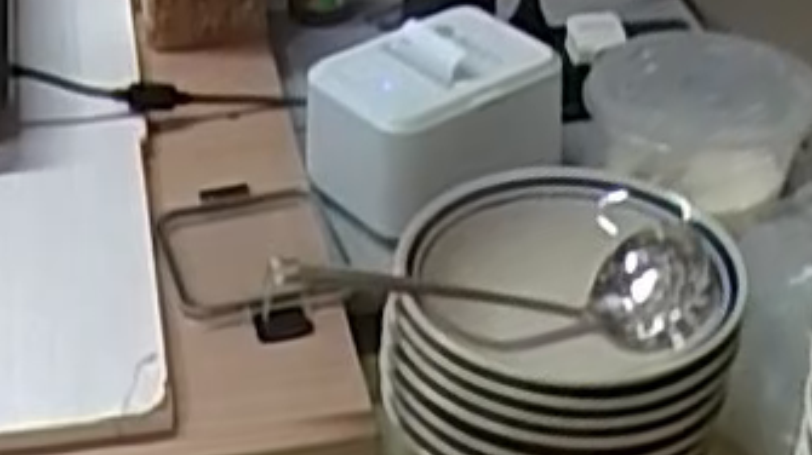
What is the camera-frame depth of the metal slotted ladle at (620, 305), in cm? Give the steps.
Opposite edges: (275, 291), (711, 255)
Real span across the line of sight ≈ 23.1 cm
Span in pixels = √((711 − 275)² + (291 − 255)²) = 437 px
Focal length ≈ 1490 px
Distance from the camera = focal length × real span ÷ span in pixels = 1490 × 23.1 ÷ 437 = 78.8 cm
